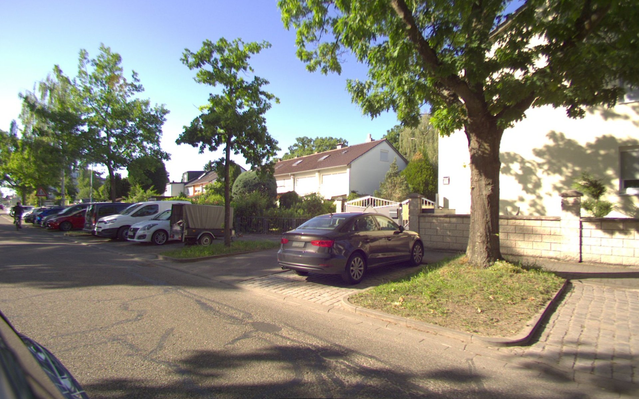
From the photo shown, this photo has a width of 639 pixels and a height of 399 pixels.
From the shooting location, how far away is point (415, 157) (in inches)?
1345

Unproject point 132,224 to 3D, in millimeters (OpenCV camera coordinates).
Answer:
(-7493, 1064, 13660)

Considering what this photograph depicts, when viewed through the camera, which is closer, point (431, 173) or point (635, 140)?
point (635, 140)

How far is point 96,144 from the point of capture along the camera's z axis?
17443mm

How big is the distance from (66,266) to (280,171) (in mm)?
34942

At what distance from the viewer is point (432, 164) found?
31.0m

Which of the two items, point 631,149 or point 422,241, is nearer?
point 422,241

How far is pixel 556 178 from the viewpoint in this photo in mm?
10916

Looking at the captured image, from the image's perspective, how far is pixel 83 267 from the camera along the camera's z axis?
8112mm

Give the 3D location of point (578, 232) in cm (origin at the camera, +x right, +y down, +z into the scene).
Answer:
(663, 83, 832)

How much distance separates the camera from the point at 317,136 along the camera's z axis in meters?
73.4

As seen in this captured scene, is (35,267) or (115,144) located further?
(115,144)

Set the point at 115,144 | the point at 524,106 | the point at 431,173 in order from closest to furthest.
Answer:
the point at 524,106 → the point at 115,144 → the point at 431,173

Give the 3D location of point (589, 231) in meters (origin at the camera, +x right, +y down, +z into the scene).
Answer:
(6.83, 0.80, 8.24)

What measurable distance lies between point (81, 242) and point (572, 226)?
59.0 ft

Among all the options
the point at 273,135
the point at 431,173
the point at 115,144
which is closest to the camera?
the point at 273,135

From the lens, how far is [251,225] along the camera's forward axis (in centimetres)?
1935

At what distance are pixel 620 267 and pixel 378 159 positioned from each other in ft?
85.8

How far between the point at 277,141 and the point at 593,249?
383 inches

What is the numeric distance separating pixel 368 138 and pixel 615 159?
27250 mm

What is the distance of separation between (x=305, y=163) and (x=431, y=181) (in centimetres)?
1587

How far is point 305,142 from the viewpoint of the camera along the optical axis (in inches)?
2892

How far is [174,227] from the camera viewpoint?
506 inches
